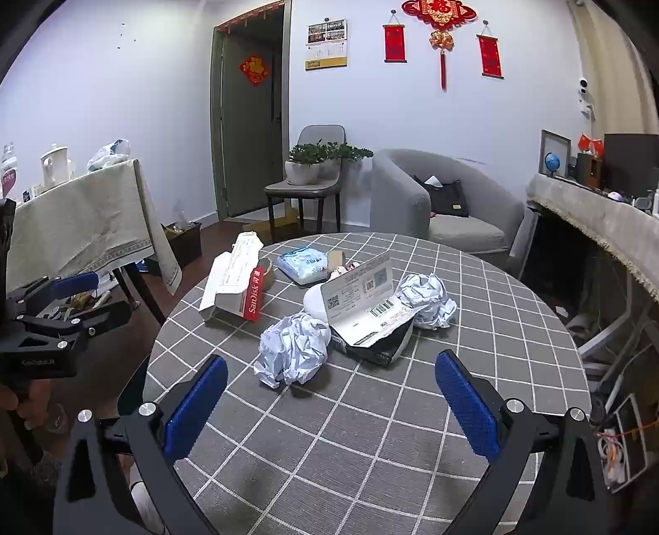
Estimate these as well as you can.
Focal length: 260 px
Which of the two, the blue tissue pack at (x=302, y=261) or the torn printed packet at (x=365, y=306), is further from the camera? Farther: the blue tissue pack
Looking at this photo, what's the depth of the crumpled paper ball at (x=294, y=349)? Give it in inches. 6.7 inches, roughly.
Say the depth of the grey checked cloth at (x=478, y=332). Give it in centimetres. Depth: 23.0 centimetres.
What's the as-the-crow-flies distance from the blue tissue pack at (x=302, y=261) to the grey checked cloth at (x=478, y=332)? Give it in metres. That's roughly 0.223 metres.
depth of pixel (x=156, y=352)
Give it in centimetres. Roughly 19.9 centimetres from the viewpoint.
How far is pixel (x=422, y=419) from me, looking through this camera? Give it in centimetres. Depth: 15.1 centimetres.
